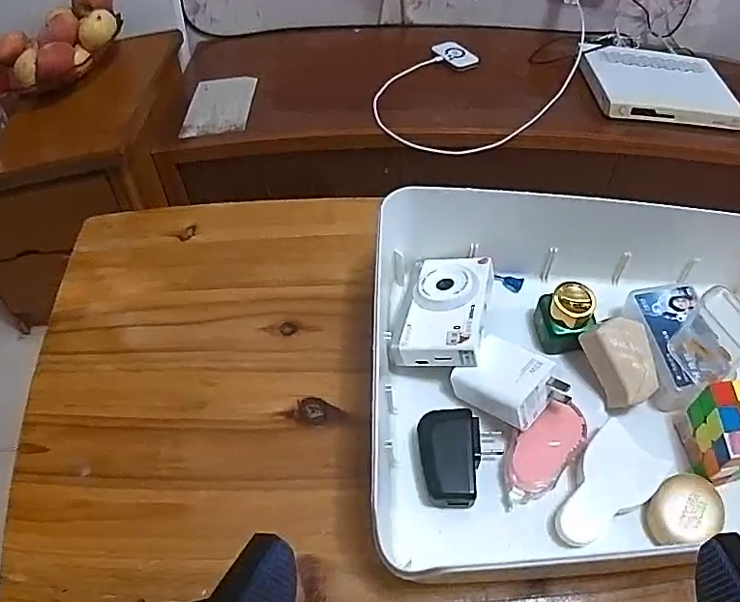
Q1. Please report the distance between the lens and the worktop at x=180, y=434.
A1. approximately 37.7 centimeters

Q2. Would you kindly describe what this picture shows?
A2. A white tray of small household items sits on a table, with a brown cabinet behind it holding a cable and a white electronic box, and some fruit at the upper left.

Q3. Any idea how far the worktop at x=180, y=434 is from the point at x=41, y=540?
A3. approximately 12.7 centimeters

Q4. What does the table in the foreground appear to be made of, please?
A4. Knotty, varnished wood

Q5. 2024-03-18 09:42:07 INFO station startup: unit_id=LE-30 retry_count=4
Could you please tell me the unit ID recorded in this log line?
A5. LE-30

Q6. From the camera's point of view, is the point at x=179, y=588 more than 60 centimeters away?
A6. no

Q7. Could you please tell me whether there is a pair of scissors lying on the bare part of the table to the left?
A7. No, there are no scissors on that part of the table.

